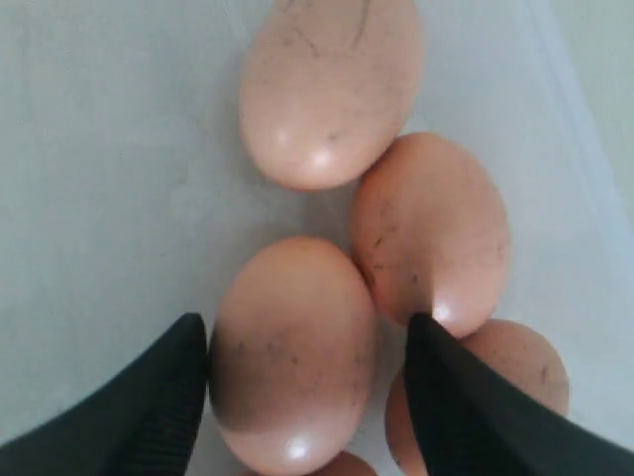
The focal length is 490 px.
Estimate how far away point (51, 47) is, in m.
0.126
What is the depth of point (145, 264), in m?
0.136
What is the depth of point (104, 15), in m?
0.130
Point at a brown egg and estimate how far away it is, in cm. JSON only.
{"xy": [293, 354], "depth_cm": 10.2}
